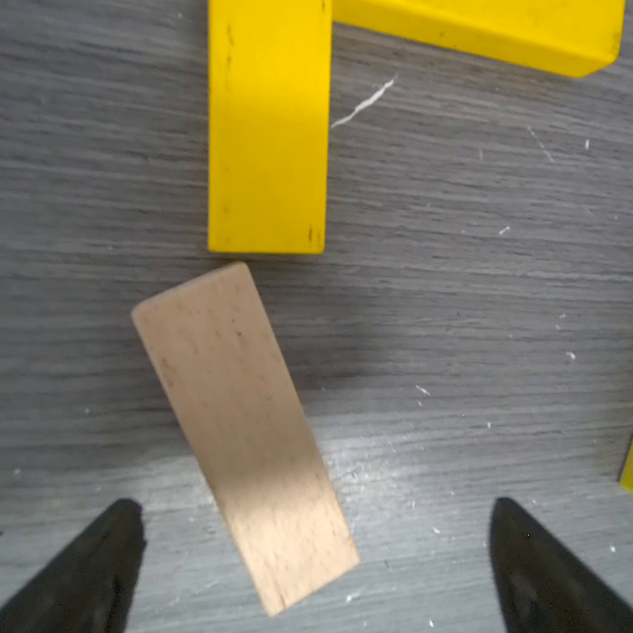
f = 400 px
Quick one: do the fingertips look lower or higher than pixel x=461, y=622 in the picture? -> higher
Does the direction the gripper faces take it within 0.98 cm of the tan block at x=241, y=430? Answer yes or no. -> no
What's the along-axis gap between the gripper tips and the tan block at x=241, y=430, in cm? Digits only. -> 1.0
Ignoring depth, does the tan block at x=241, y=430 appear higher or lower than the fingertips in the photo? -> higher
